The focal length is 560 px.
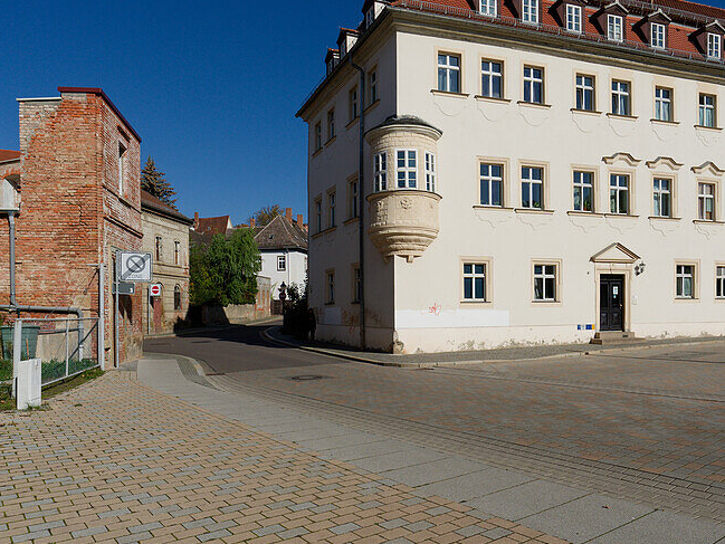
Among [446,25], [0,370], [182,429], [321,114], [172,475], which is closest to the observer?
[172,475]

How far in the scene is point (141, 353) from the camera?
21.3 metres

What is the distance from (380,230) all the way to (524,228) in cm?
606

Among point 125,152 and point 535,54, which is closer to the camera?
point 125,152

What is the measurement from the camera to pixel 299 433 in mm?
7590

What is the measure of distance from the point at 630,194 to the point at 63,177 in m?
21.4

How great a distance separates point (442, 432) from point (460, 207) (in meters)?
15.0

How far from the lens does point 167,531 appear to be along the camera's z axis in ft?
13.6

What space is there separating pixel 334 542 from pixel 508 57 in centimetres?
2217

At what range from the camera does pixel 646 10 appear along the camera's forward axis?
83.4ft

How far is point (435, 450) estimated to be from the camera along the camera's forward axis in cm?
652

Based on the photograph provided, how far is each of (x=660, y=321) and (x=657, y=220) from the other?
448 cm

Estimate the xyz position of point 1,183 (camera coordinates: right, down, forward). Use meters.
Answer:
(-17.52, -4.22, 28.87)

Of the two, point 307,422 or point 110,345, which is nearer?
point 307,422

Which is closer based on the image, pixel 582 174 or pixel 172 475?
pixel 172 475

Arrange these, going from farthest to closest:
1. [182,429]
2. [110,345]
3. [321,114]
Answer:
[321,114] → [110,345] → [182,429]

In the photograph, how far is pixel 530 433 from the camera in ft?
23.8

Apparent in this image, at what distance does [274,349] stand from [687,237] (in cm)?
1933

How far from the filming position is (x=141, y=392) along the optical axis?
1162 cm

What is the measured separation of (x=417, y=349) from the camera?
2063 cm

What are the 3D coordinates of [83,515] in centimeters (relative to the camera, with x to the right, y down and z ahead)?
(-225, 198, 456)

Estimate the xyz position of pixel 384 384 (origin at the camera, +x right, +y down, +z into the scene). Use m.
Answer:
(0.55, 2.67, 13.02)

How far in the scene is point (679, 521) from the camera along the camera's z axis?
4.07 meters
